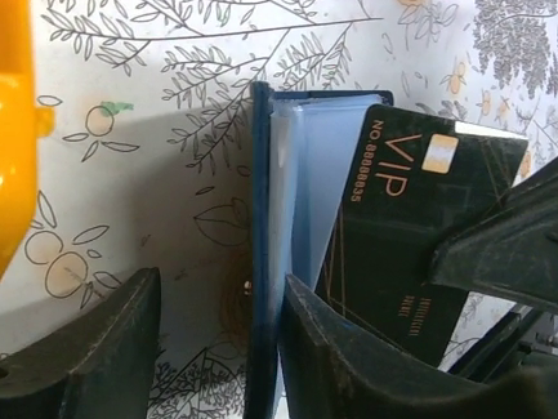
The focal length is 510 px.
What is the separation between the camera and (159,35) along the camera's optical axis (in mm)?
143

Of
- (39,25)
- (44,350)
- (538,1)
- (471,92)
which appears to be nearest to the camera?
(44,350)

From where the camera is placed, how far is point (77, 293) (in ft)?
0.431

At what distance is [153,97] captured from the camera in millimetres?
144

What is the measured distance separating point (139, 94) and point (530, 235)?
12.5 cm

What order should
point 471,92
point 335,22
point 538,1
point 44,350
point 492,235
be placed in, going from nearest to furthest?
point 44,350 → point 492,235 → point 335,22 → point 471,92 → point 538,1

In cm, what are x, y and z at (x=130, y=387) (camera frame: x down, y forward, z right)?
(3.7, 10.0, -3.1)

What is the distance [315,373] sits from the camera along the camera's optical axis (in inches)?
3.56

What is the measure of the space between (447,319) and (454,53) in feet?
0.559

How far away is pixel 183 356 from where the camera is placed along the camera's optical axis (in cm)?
16.2

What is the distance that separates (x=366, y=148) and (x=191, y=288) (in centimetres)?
7.0

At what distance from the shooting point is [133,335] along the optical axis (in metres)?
0.103

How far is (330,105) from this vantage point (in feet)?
0.609

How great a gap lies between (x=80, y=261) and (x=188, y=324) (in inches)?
1.80

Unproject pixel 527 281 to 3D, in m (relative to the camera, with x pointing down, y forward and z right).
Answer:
(0.023, 0.169, 0.079)

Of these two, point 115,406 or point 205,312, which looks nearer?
point 115,406

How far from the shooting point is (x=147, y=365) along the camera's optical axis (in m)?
0.123

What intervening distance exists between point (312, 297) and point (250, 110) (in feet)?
0.258

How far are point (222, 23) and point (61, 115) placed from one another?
0.063 m

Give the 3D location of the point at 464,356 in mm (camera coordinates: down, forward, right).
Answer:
(98, 348, 123)

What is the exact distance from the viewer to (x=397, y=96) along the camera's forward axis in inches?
9.73

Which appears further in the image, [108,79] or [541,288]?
[541,288]

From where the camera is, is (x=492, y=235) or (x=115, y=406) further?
(x=492, y=235)
